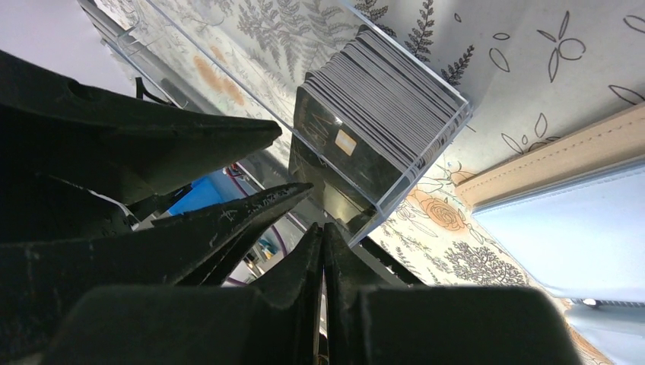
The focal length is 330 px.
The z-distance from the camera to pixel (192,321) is 3 centimetres.
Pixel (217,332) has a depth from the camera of 3 centimetres.
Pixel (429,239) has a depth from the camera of 23 centimetres.
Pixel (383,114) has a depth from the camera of 12 centimetres.
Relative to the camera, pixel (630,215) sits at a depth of 11 centimetres.
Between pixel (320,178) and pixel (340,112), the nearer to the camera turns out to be pixel (340,112).
